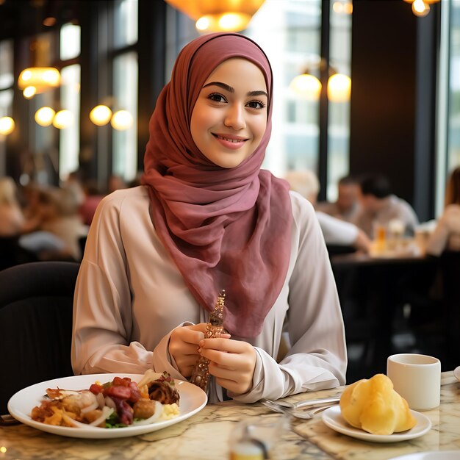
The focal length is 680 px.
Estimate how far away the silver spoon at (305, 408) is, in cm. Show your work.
Edge pixels: (262, 404), (338, 400)
Actual size across the line of sight: about 13.0 cm
Size in the image = sqrt((338 - 262)^2 + (404 - 400)^2) = 76 px
Distance from the camera = focal length * actual size / size in the image = 680 * 13.0 / 76 = 116.3 cm
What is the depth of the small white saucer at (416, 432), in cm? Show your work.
Edge pixels: (321, 420), (431, 426)
Actual size across the line of sight: about 16.5 cm
Size in the image = sqrt((431 - 321)^2 + (426 - 420)^2) = 110 px
Distance from the camera = focal length * actual size / size in the image = 680 * 16.5 / 110 = 102.0 cm
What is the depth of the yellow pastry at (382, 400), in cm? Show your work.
Edge pixels: (340, 409), (410, 409)
Actual size across the line of sight: about 10.5 cm
Size in the image = 410 - 340 = 70 px
Distance from the camera = focal length * actual size / size in the image = 680 * 10.5 / 70 = 102.0 cm
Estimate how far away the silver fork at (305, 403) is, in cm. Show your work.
Edge pixels: (263, 404), (339, 399)
Actual size across the line of sight: about 13.4 cm
Size in the image = sqrt((339 - 263)^2 + (404 - 399)^2) = 76 px
Distance from the camera = focal length * actual size / size in the image = 680 * 13.4 / 76 = 119.9 cm
